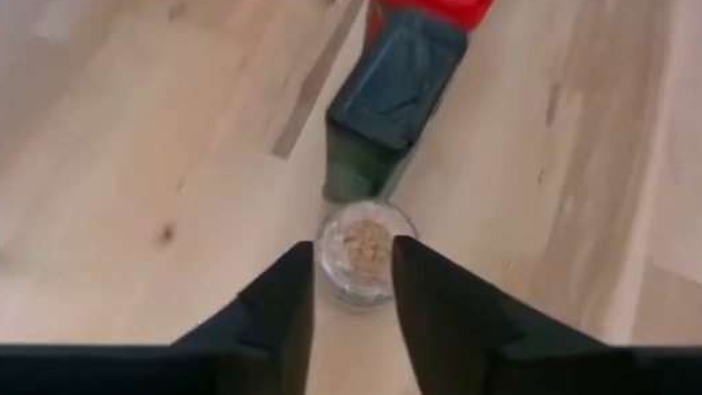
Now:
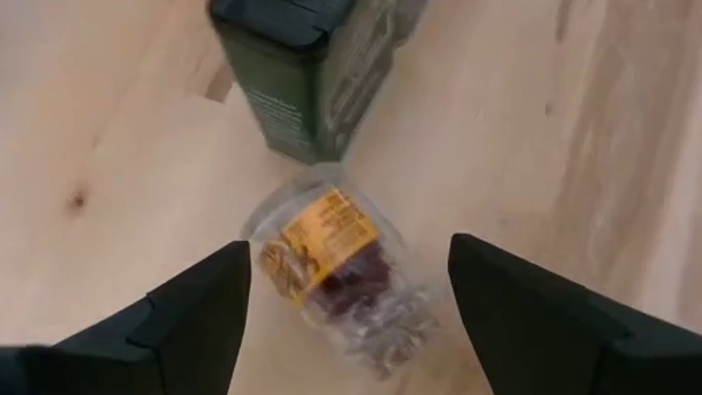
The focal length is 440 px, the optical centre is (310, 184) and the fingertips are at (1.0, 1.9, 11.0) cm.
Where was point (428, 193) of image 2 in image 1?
[447, 237]
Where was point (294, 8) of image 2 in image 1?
[389, 122]
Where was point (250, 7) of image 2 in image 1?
[358, 118]
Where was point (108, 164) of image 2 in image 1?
[191, 203]
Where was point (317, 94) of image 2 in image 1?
[391, 175]
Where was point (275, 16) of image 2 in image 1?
[376, 127]
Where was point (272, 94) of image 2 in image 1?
[354, 169]
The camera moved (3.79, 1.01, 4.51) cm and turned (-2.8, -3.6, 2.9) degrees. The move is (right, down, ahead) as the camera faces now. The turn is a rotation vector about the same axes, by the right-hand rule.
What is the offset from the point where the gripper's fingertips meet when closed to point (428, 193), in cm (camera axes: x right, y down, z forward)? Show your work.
Same point in image 1: (447, 237)
Lens distortion: small
Without the rotation = (447, 237) rotated by (2.8, 3.6, -2.9) degrees = (479, 208)
Shift in x = 479 - 428 = 51 px
Pixels from centre = 479 - 310 = 169 px
Depth = (focal length · move right - pixels from centre · move ahead) / shift = (440 · 3.79 - 169 · 4.51) / 51 = (1667.6 - 762.19) / 51 = 905.41 / 51 = 17.8 cm
Right of the camera = (x - centre x) · depth / focal length = (428 - 310) · 17.8 / 440 = 4.8 cm
Down from the camera = (y - centre y) · depth / focal length = (193 - 184) · 17.8 / 440 = 0.4 cm
Offset = (right, down, depth) - fingertips = (4.8, 0.4, 17.8) - (1.0, 1.9, 11.0) = (3.8, -1.5, 6.8) cm
Between the fingers? no
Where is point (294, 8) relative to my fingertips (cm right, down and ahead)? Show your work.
Same point in image 1: (389, 122)
Lens distortion: small
Without the rotation = (389, 122) rotated by (2.8, 3.6, -2.9) degrees = (415, 94)
Shift in x = 415 - 294 = 121 px
Pixels from centre = 415 - 310 = 105 px
Depth = (focal length · move right - pixels from centre · move ahead) / shift = (440 · 3.79 - 105 · 4.51) / 121 = (1667.6 - 473.55) / 121 = 1194.05 / 121 = 9.9 cm
Right of the camera = (x - centre x) · depth / focal length = (294 - 310) · 9.9 / 440 = -0.4 cm
Down from the camera = (y - centre y) · depth / focal length = (8 - 184) · 9.9 / 440 = -4.0 cm
Offset = (right, down, depth) - fingertips = (-0.4, -4.0, 9.9) - (1.0, 1.9, 11.0) = (-1.4, -5.9, -1.1) cm
Between the fingers? no
